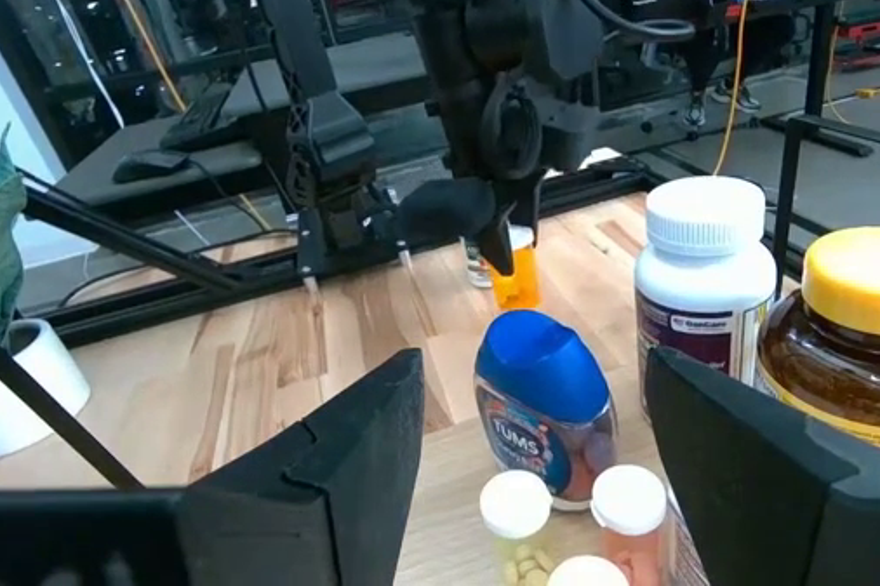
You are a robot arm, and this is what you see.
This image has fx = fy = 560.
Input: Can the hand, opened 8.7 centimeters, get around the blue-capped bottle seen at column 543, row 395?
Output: yes
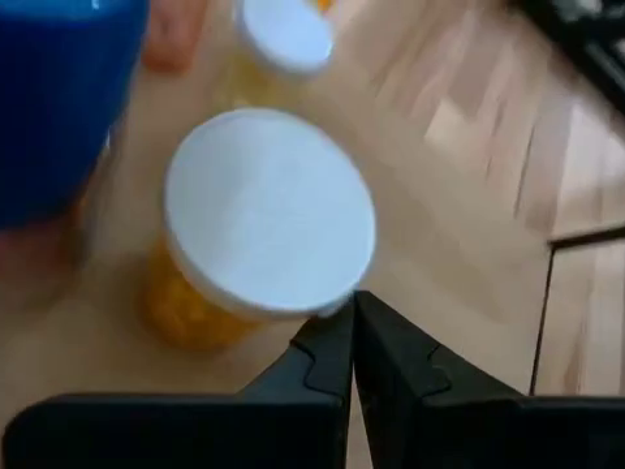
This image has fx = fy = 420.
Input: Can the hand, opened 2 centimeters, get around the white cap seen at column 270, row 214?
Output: no
